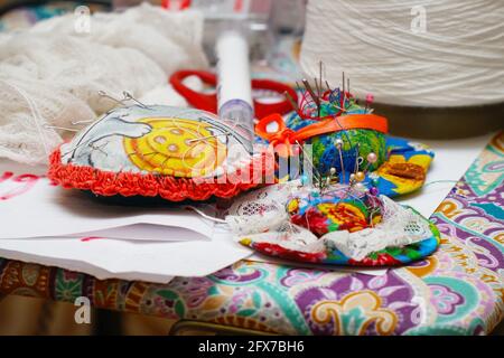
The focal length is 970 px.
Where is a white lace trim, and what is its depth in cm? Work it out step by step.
Pixel: (288, 235)
Opposite edges: (227, 215), (429, 235)
Span in the image = sqrt((429 - 227)**2 + (235 - 215)**2) = 203 px
Real span ~ 9.2 cm
Depth = focal length * real span / span in the image = 970 * 9.2 / 203 = 44.0 cm
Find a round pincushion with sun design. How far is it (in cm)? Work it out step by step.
Pixel: (159, 154)
Opposite edges: (52, 154), (264, 161)
Span in the image = sqrt((264 - 52)**2 + (161 - 154)**2) = 212 px
Real span ~ 9.8 cm
Depth = focal length * real span / span in the image = 970 * 9.8 / 212 = 44.8 cm
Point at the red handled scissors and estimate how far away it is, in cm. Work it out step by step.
Pixel: (213, 97)
Opposite edges: (170, 83), (297, 101)
Span in the image = sqrt((297 - 170)**2 + (101 - 83)**2) = 128 px
Real span ~ 7.8 cm
Depth = focal length * real span / span in the image = 970 * 7.8 / 128 = 59.1 cm
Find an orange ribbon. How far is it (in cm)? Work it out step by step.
Pixel: (315, 129)
Opposite edges: (258, 134), (386, 121)
Span in the image = sqrt((386 - 258)**2 + (134 - 121)**2) = 129 px
Real span ~ 6.5 cm
Depth = focal length * real span / span in the image = 970 * 6.5 / 129 = 48.9 cm
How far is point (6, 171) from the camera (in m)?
0.503
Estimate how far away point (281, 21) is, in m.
0.778
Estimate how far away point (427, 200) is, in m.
0.488
